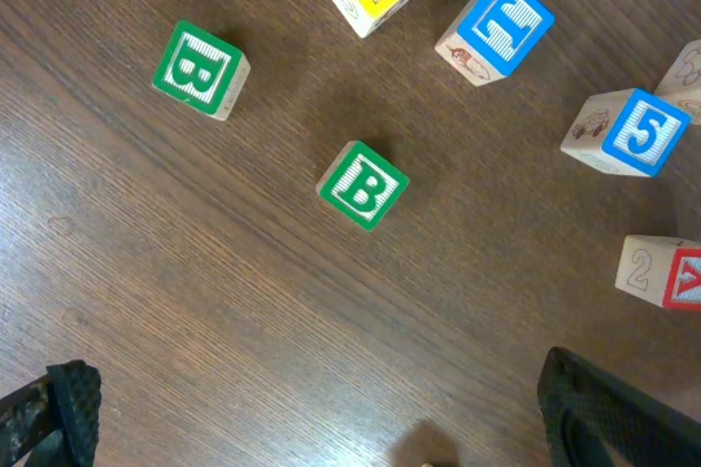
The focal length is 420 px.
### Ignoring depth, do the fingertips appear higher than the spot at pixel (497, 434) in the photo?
yes

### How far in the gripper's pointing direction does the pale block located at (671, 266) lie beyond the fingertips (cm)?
10.1 centimetres

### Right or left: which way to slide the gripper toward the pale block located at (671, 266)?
right

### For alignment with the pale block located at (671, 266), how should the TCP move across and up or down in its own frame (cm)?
right by 17.4 centimetres, down by 2.8 centimetres

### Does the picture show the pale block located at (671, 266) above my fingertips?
yes

